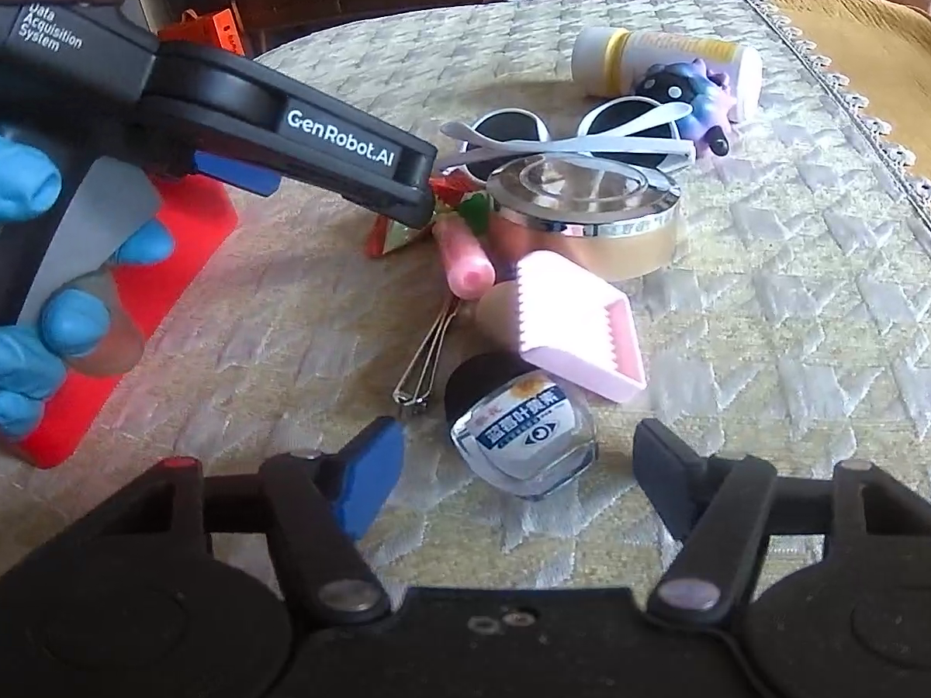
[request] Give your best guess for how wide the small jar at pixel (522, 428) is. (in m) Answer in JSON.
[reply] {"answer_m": 0.036}
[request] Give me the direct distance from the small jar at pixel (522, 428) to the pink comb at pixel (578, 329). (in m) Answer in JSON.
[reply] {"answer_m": 0.036}
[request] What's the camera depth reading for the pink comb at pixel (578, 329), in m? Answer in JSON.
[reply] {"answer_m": 0.174}
